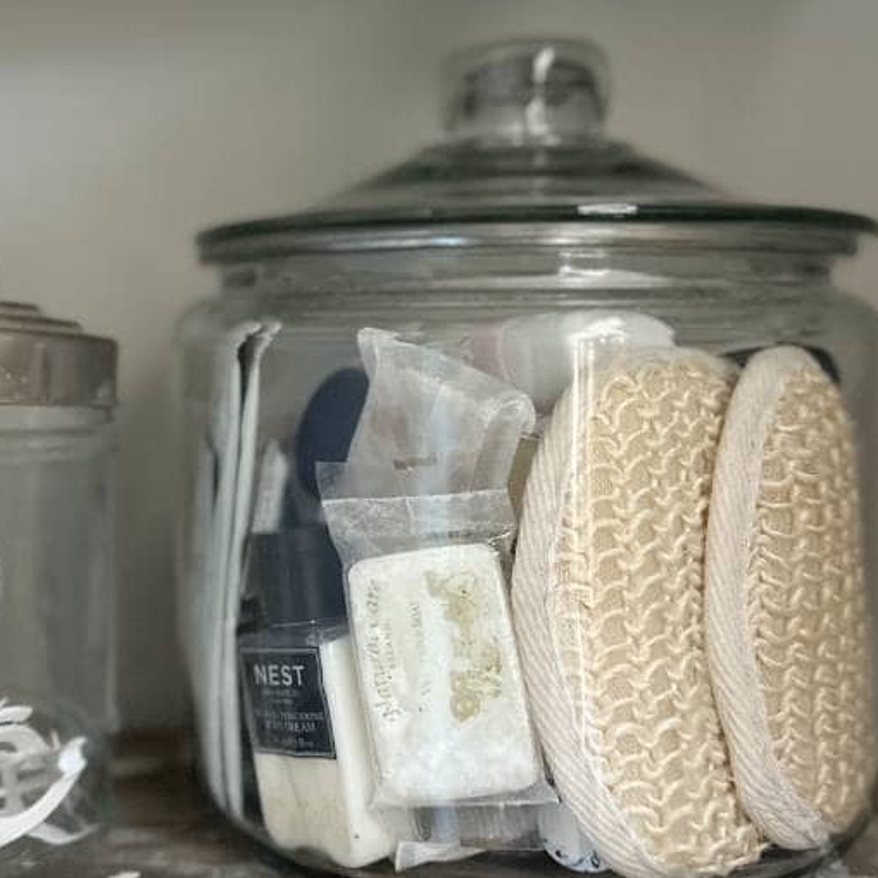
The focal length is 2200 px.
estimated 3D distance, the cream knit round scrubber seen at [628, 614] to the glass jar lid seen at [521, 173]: 144 mm
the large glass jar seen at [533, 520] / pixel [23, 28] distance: 327 mm
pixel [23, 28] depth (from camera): 804 mm
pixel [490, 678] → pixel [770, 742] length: 78 mm
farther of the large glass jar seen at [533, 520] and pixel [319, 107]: pixel [319, 107]
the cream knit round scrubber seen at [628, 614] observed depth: 565 mm
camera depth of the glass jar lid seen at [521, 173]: 644 mm
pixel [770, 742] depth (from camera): 577 mm
